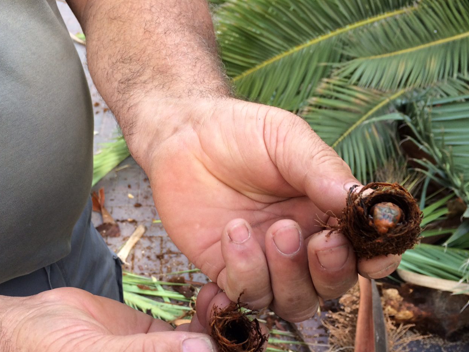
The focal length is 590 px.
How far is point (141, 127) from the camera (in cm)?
41.5
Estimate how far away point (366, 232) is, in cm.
30.3
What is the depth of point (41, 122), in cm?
38.3
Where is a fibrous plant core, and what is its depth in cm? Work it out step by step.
Position in the image: (380, 220)
Edge pixels: (339, 219), (421, 220)
Size in the image = sqrt((421 - 339)**2 + (220 - 219)**2) = 82 px
Physical size ~ 4.2 cm
Depth = focal length * physical size / size in the image = 590 * 4.2 / 82 = 30.2 cm
